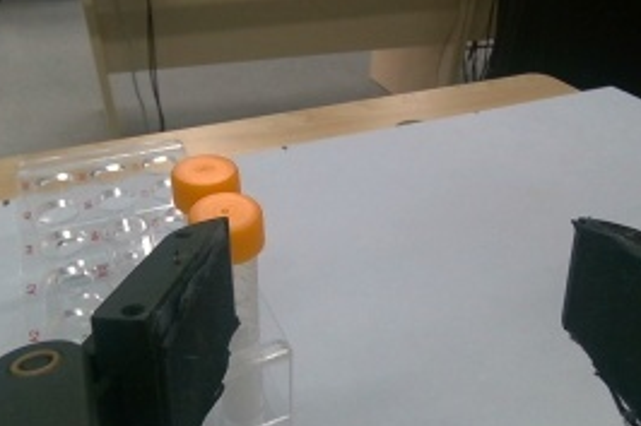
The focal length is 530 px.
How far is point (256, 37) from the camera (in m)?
1.510
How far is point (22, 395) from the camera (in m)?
0.060
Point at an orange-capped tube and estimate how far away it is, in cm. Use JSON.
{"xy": [203, 176], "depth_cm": 15.9}
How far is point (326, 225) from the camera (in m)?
0.348
